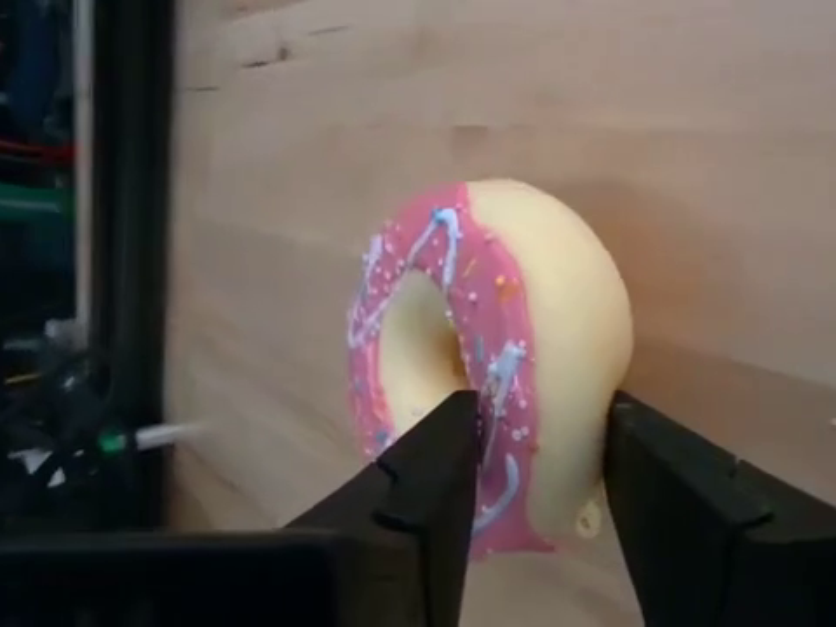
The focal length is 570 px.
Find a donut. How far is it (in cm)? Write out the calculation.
Location: (490, 312)
Edge pixels: (484, 182), (496, 551)
Size in the image = sqrt((496 - 484)**2 + (551 - 182)**2) = 369 px
Real size ~ 6.8 cm
Distance = focal length * real size / size in the image = 570 * 6.8 / 369 = 10.5 cm
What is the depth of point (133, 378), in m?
0.33
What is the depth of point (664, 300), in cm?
12.3
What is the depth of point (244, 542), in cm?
3.5
